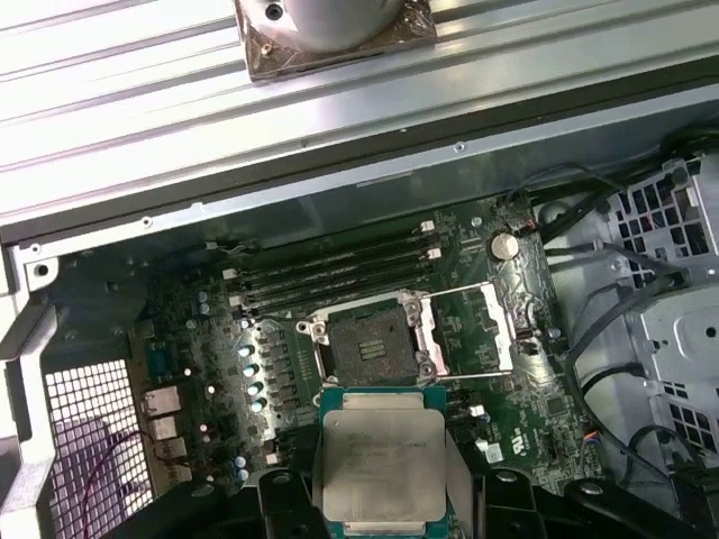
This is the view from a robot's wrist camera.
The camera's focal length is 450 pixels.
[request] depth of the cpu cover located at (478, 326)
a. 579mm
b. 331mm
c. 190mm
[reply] b
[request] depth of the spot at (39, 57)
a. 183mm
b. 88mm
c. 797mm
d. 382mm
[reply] d
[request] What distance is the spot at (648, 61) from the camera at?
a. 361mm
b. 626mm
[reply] a
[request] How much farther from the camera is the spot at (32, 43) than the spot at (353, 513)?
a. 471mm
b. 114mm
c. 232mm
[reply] c
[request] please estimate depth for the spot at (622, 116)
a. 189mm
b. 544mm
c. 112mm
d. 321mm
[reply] a
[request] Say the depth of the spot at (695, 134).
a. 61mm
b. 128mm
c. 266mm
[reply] c
